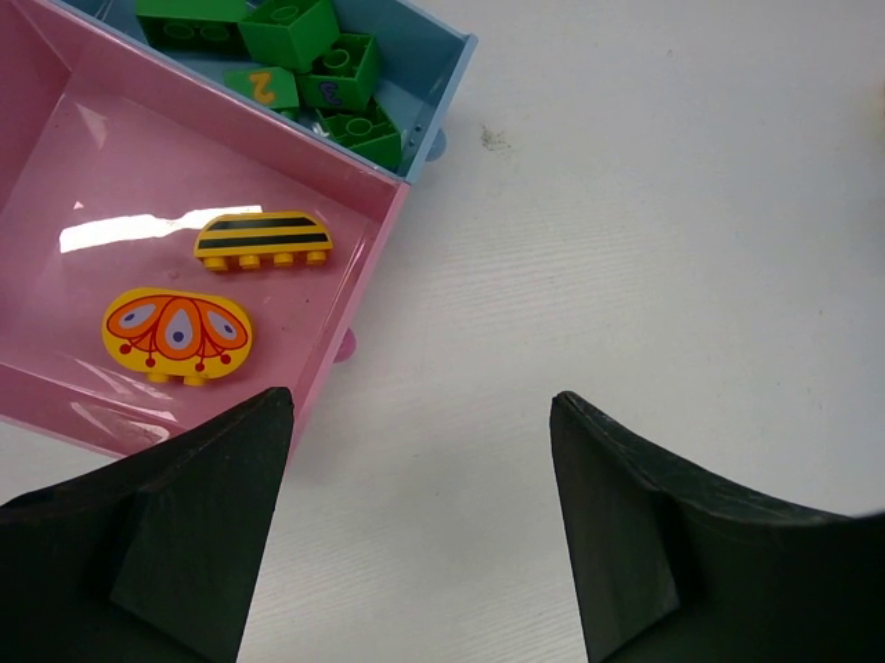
Prompt: Compared with panning left, does panning the camera right carry more or less chance of the small rectangular plastic tray at [125, 152] blocking the middle of the view?
Response: less

Prompt: Sorting detections by x ascending, would the small rectangular plastic tray at [125, 152] come after or before an object sitting exactly at the image centre?
Response: before

Prompt: Would a gripper entering from the right border of the photo reach the green studded plastic brick at [286, 33] sooner than one entering from the left border?
Response: no

Prompt: Which half of the picture (left or right) would you mask so that the green studded plastic brick at [286, 33] disappears?
Response: left

